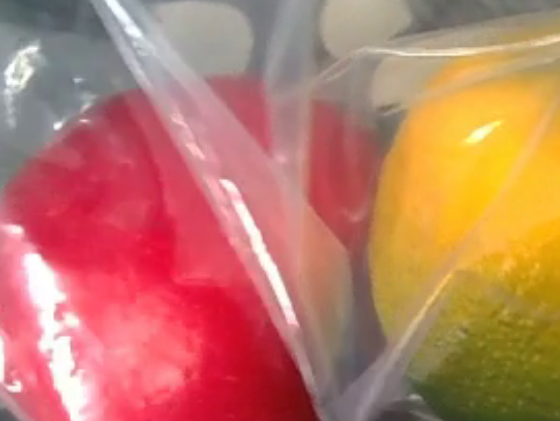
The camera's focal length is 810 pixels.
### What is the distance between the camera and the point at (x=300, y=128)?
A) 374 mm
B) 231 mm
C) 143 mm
C) 143 mm

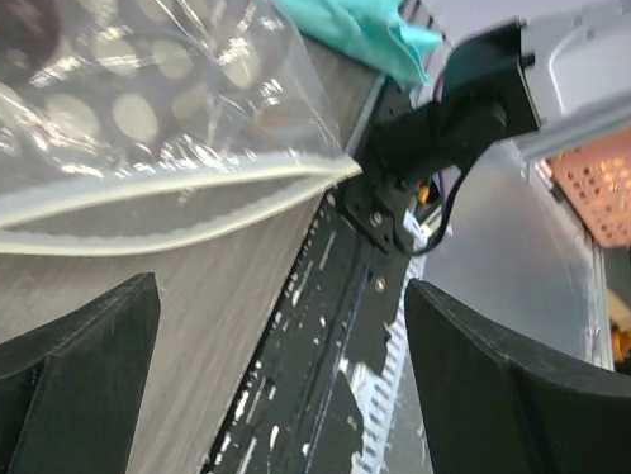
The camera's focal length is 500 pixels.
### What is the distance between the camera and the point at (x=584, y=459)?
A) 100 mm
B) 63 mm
B) 63 mm

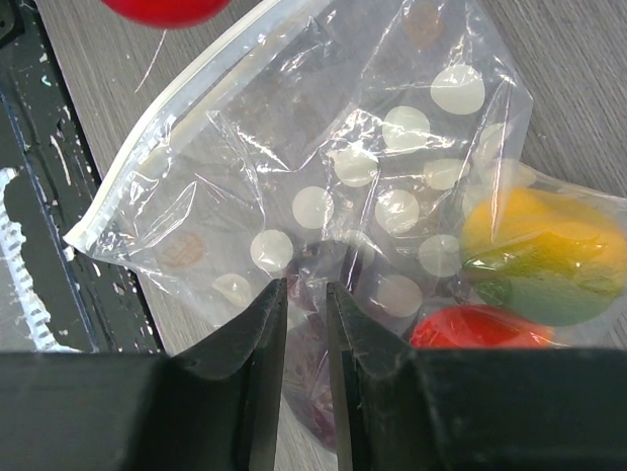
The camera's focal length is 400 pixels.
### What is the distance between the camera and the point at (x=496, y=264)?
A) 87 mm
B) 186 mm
B) 186 mm

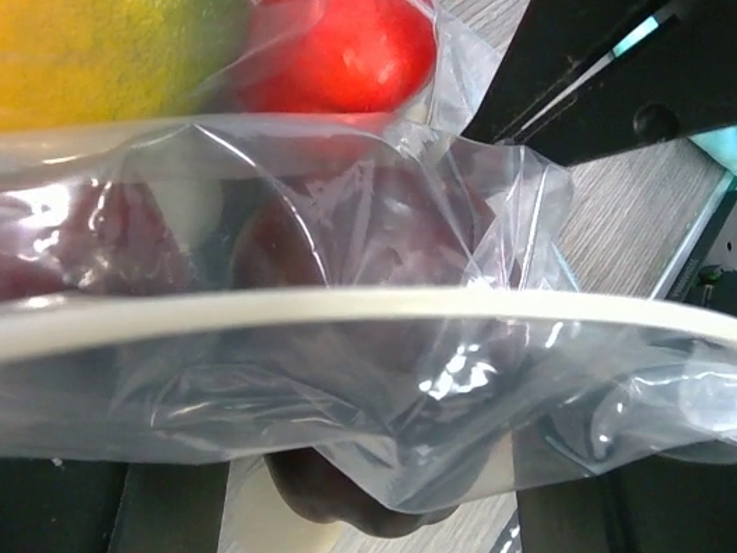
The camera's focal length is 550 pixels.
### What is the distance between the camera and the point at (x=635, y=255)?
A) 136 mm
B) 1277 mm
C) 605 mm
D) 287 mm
D) 287 mm

